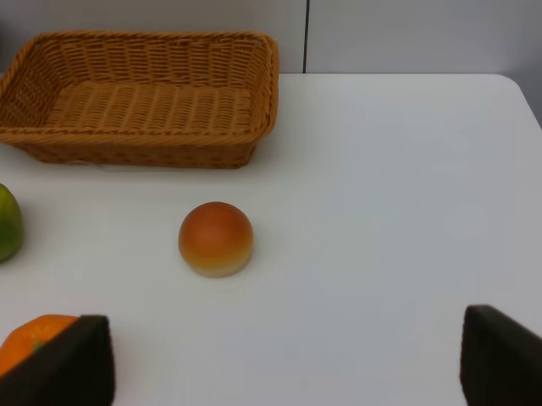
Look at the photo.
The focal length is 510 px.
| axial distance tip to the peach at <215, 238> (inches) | 10.4 |
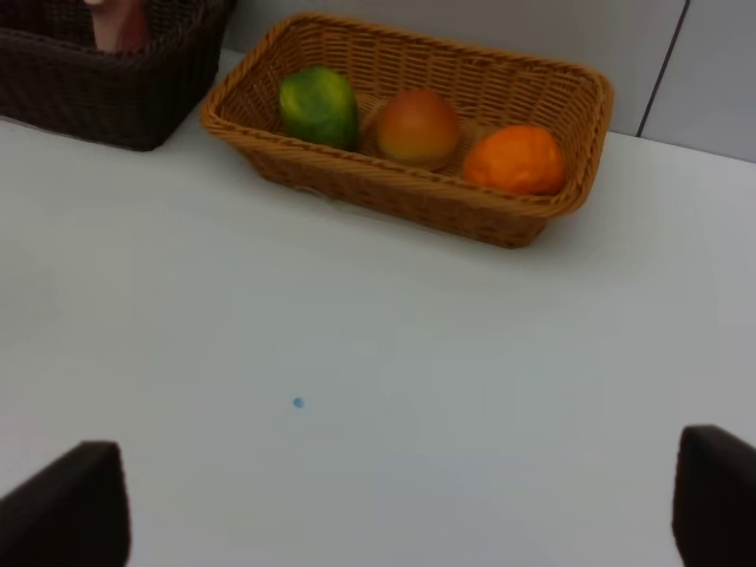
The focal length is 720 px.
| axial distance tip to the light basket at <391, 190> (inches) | 15.8 |
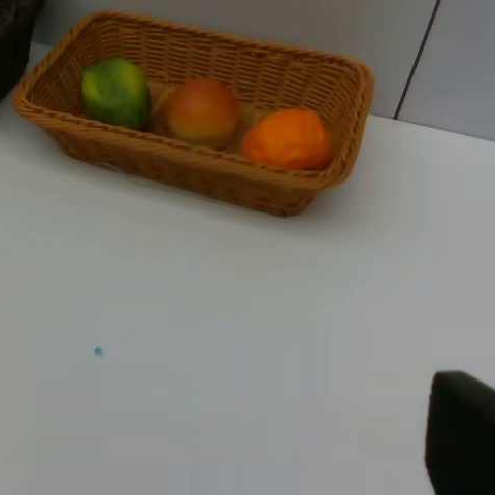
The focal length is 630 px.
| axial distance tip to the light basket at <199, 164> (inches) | 14.9 |
